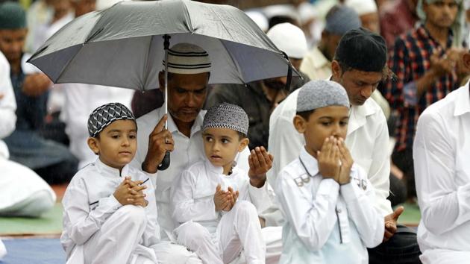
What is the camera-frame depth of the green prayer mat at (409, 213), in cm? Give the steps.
Opposite edges: (408, 203), (409, 225)
Actual span across the line of sight ≈ 20.5 cm
Apparent span = √((409 - 408)² + (225 - 203)²) = 22 px
Focal length ≈ 2300 px
Depth = focal length × actual span / apparent span = 2300 × 20.5 / 22 = 2143.2 cm
